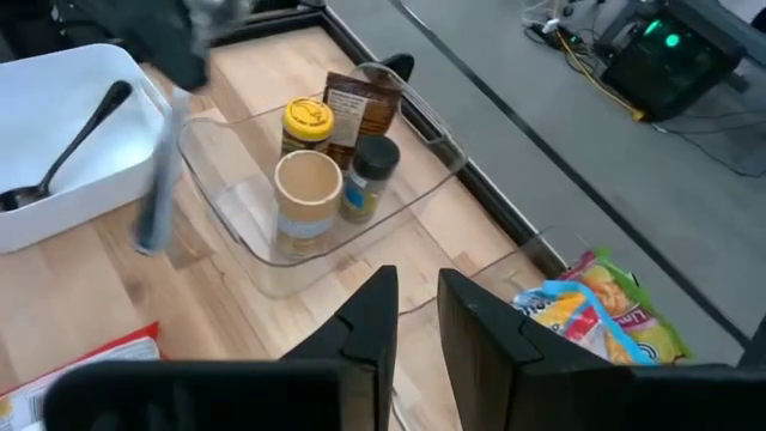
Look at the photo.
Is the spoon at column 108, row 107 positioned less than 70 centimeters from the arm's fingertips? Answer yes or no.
Yes

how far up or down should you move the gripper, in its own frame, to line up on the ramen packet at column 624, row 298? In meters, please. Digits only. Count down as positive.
0.137

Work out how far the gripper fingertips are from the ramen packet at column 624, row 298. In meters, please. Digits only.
0.325

